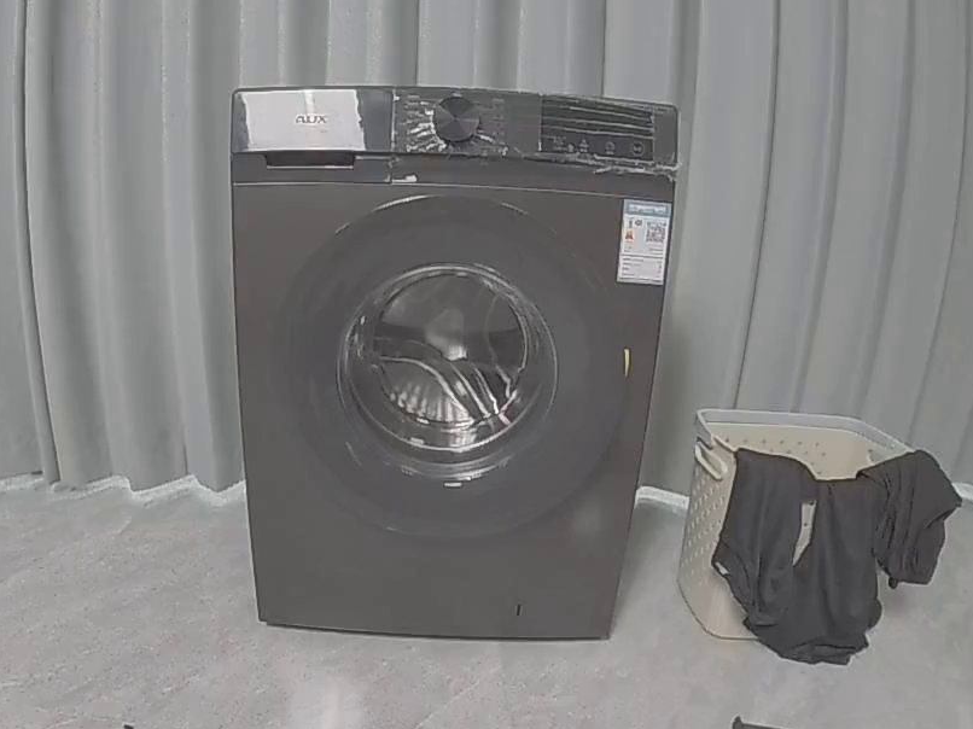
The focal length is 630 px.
| lens-to-cream laundry basket @ (835,444) distance | 110.7 cm |
| the machine @ (449,258) width, estimated | 58.0 cm |
| the garment @ (811,606) depth value | 90.9 cm |
| d(the machine @ (449,258), the garment @ (811,606)) | 80.4 cm |
